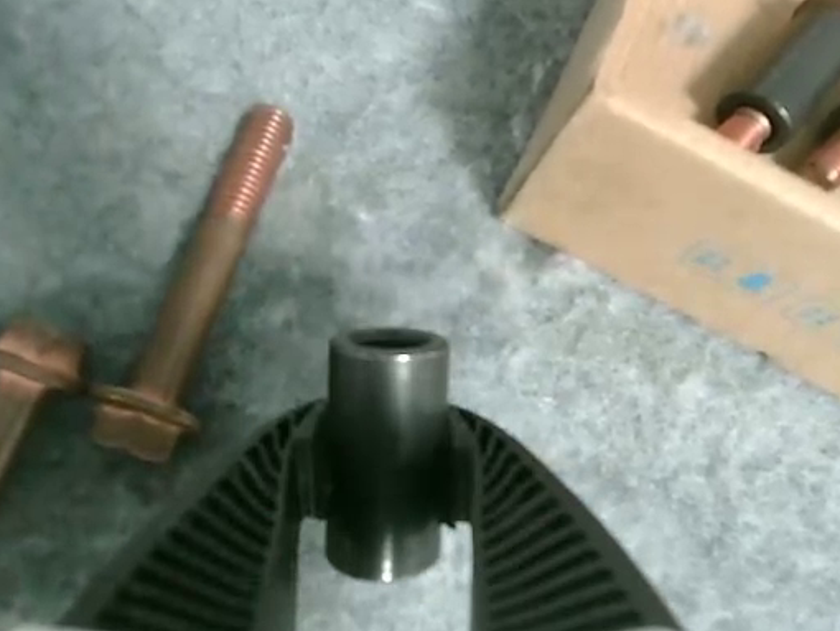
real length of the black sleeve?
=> 1.5 inches
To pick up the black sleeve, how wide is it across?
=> 0.8 inches
